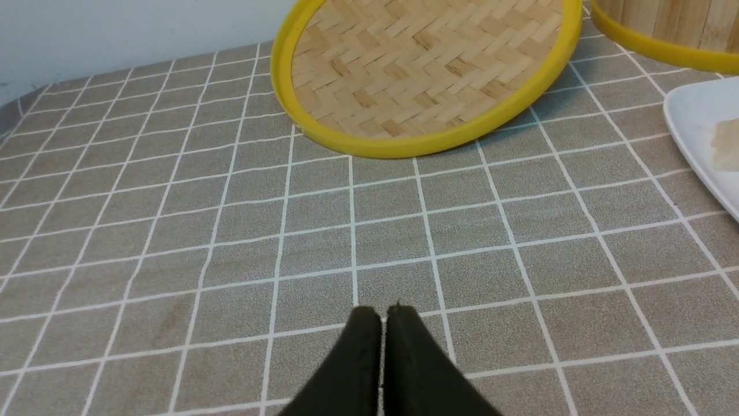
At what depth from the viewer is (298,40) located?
1.607ft

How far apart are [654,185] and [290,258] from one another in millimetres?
231

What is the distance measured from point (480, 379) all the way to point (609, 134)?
0.214 metres

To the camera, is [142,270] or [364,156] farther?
[364,156]

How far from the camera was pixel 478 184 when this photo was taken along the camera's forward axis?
1.155ft

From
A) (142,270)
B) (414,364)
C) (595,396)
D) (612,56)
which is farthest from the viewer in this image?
(612,56)

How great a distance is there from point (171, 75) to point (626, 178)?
45.3 centimetres

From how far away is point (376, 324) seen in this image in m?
0.104

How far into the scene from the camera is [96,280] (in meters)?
0.343

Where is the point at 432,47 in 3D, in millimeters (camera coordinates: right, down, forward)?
(53, -147, 458)

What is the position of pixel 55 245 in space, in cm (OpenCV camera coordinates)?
(-22.8, 2.2, 37.7)

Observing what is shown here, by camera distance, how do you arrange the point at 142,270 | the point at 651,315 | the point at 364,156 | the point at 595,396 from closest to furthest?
the point at 595,396 < the point at 651,315 < the point at 142,270 < the point at 364,156

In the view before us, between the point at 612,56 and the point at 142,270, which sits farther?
the point at 612,56

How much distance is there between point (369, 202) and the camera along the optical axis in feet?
1.172

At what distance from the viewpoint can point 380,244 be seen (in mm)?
326

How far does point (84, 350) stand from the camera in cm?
30.1

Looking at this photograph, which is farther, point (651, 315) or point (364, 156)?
point (364, 156)

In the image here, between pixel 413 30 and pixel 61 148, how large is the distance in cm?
34.0

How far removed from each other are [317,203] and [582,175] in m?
0.178

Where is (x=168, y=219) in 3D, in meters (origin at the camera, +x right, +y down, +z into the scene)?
(-0.147, 0.003, 0.379)

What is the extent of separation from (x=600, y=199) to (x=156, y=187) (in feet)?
1.060

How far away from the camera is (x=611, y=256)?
291 millimetres

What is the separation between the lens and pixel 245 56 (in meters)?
0.564
